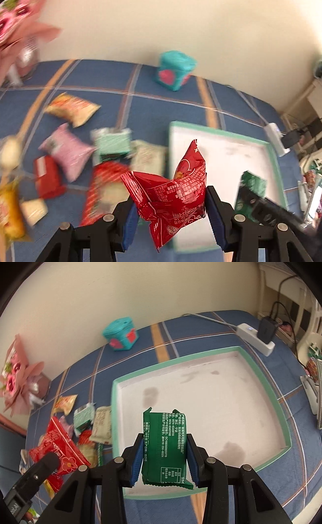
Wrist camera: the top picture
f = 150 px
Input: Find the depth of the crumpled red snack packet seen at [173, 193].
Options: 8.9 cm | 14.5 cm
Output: 8.9 cm
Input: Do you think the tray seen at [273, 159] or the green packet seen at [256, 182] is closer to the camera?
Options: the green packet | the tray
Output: the green packet
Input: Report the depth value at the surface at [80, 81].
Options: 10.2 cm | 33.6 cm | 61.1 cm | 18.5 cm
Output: 33.6 cm
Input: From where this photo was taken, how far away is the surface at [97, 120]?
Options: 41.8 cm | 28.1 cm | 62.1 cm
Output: 28.1 cm
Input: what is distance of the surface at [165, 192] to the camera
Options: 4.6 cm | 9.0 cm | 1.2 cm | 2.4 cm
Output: 9.0 cm
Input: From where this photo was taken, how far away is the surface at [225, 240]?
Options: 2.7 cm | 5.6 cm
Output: 5.6 cm
